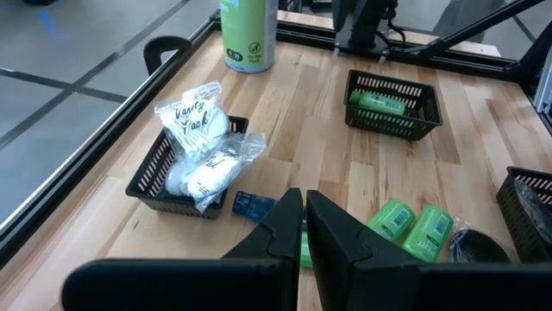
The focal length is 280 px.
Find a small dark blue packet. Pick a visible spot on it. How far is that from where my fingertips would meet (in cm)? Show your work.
Where the fingertips would meet: pixel (303, 207), depth ~ 11.0 cm
Small dark blue packet: pixel (252, 206), depth ~ 34.9 cm
Ahead = object depth - fingertip depth = 34.9 - 11.0 = 23.9 cm
Right of the fingertips ~ -4.2 cm
Down from the fingertips ~ 4.2 cm
Distance = sqrt(ahead**2 + right**2 + down**2) = sqrt(23.9**2 + (-4.2)**2 + 4.2**2) = 24.6 cm
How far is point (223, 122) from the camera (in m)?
0.371
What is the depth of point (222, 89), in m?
0.546
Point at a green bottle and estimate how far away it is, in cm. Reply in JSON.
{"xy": [426, 238], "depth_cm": 33.2}
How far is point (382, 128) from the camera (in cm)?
47.5
